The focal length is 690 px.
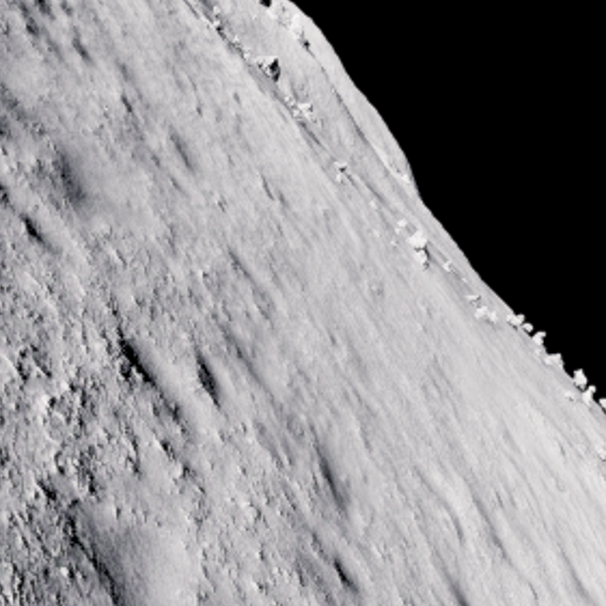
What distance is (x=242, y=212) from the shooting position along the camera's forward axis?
1152 centimetres

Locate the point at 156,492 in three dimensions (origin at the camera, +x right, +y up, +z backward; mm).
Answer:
(-1056, -1364, -4725)

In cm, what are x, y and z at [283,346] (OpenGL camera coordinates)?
(-27, -61, -905)

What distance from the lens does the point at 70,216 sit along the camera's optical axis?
6533 mm

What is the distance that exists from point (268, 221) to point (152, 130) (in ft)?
8.98

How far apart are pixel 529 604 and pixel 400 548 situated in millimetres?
3731

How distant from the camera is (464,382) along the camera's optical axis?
16.0 m

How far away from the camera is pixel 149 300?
6.74m

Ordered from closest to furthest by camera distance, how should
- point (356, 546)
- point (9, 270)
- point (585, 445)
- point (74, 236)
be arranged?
point (9, 270)
point (74, 236)
point (356, 546)
point (585, 445)

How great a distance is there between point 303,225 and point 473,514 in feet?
21.4

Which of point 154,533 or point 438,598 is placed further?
point 438,598

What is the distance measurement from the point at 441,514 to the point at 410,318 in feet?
22.7

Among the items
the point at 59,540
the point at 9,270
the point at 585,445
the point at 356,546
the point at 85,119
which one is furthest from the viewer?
the point at 585,445

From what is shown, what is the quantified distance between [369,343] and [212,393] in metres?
6.36

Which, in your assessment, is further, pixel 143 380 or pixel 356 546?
pixel 356 546

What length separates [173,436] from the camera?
543cm

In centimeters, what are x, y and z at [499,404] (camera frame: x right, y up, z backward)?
(470, -256, -1699)

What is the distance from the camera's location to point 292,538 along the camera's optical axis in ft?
19.5

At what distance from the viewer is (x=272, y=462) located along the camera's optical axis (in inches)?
261

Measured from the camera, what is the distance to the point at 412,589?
24.1 feet

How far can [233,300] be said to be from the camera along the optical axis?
8.67 metres

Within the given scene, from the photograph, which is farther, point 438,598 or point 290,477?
point 438,598

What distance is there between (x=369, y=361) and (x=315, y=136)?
44.9 feet
